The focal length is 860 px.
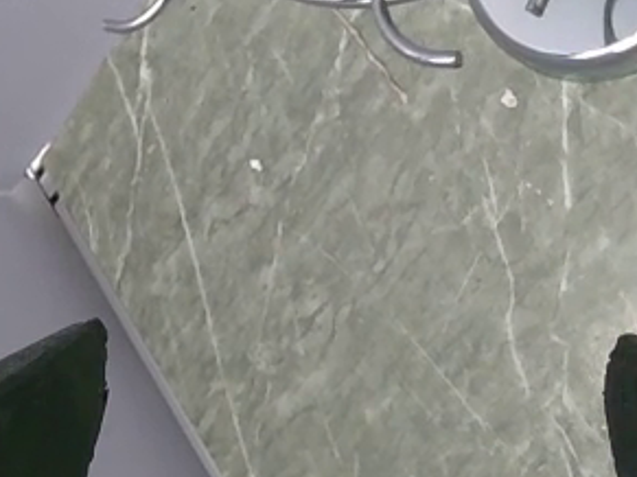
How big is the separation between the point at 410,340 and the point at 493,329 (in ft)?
0.182

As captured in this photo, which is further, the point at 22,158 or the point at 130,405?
the point at 22,158

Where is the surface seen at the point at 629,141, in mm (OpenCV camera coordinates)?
(157, -49, 422)

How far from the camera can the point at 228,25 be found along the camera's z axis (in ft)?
1.940

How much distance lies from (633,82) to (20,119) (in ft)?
1.574

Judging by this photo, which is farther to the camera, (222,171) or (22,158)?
(22,158)

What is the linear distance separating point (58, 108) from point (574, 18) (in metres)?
0.441

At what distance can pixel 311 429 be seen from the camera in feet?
1.811

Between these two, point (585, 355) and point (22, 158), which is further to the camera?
point (22, 158)

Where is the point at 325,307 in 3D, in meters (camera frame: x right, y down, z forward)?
(0.005, 0.044, 0.544)

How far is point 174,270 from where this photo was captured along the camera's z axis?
62.8 cm

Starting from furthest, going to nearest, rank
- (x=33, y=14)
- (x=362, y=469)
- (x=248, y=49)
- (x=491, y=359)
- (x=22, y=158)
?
(x=22, y=158), (x=33, y=14), (x=248, y=49), (x=362, y=469), (x=491, y=359)

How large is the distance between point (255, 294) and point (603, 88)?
266 millimetres

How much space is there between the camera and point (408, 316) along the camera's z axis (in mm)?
505

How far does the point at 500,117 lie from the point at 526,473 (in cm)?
19.6

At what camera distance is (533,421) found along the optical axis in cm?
45.7

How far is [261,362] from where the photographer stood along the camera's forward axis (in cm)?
57.8

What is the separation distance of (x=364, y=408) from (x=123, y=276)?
0.234 metres

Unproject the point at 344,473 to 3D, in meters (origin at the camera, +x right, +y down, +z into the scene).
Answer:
(0.017, 0.147, 0.536)

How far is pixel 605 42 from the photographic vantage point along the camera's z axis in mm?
410

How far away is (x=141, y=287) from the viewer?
65.0cm

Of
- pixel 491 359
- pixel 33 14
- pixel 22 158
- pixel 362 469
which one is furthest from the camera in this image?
pixel 22 158

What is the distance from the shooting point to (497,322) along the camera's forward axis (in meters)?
0.469
